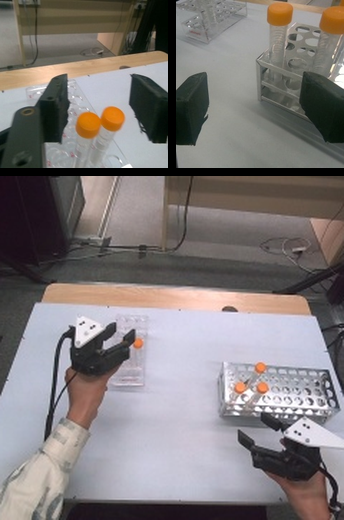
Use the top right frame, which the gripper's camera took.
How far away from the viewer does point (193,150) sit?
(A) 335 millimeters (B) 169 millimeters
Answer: (B)
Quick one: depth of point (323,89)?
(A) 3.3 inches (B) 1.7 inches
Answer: (A)
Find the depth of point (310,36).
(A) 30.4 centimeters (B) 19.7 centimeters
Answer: (B)
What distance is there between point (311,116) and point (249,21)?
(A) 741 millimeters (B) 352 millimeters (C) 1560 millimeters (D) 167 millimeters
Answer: (B)
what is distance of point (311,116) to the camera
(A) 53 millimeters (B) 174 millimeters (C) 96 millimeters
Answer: (C)
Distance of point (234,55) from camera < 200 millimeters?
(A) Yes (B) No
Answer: (B)
